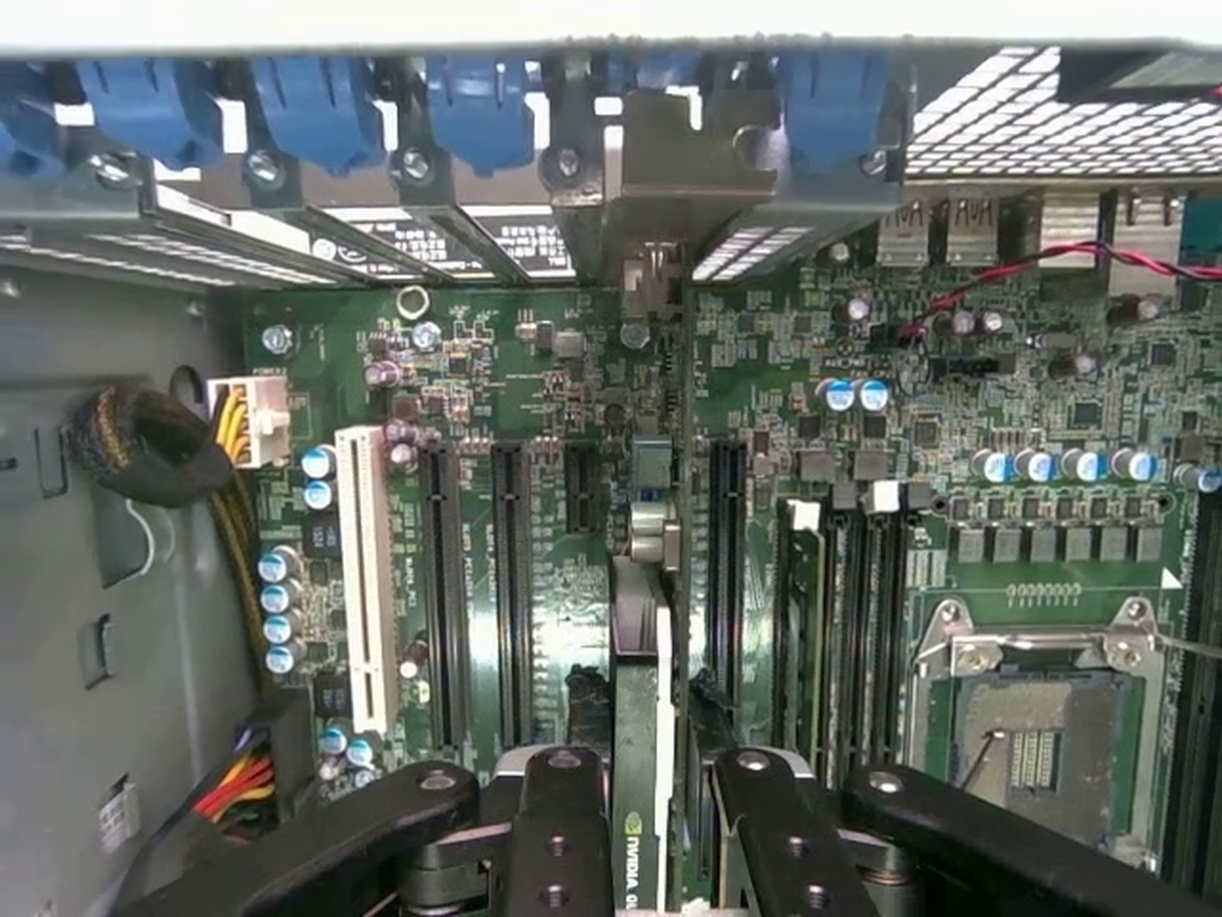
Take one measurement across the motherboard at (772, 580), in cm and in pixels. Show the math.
Physical size ≈ 27.1 cm
Endpoints: (267, 611), (1191, 556)
Size in pixels = √((1191 − 267)² + (611 − 556)²) = 926 px
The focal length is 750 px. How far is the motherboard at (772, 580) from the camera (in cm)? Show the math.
Distance from the camera = focal length × physical size ÷ size in pixels = 750 × 27.1 ÷ 926 = 21.9 cm
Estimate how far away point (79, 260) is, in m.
0.14
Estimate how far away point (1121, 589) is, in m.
0.22
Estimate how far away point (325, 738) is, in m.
0.22
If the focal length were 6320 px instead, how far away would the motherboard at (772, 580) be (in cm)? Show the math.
Distance from the camera = focal length × physical size ÷ size in pixels = 6320 × 27.1 ÷ 926 = 185.0 cm
